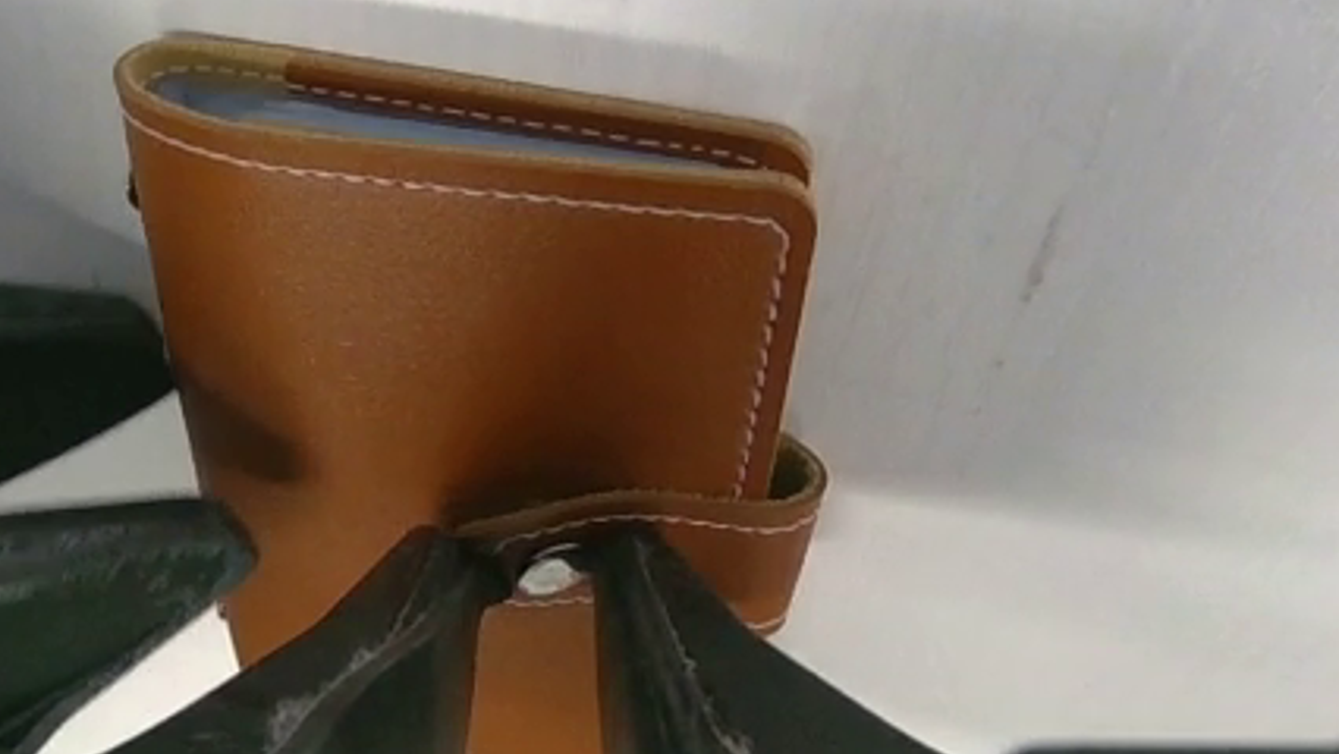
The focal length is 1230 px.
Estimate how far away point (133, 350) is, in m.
0.158
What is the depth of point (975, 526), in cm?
17.0
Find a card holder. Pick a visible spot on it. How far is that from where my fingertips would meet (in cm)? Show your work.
Where the fingertips would meet: at (544, 544), depth ≈ 14.9 cm
Card holder: at (485, 309), depth ≈ 14.1 cm
Ahead = object depth - fingertip depth = 14.1 - 14.9 = -0.8 cm
Right of the fingertips ≈ -0.7 cm
Down from the fingertips ≈ -2.8 cm
Straight-line distance = √(ahead² + right² + down²) = √((-0.8)² + (-0.7)² + (-2.8)²) = 3.0 cm
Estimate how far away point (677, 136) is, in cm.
13.7
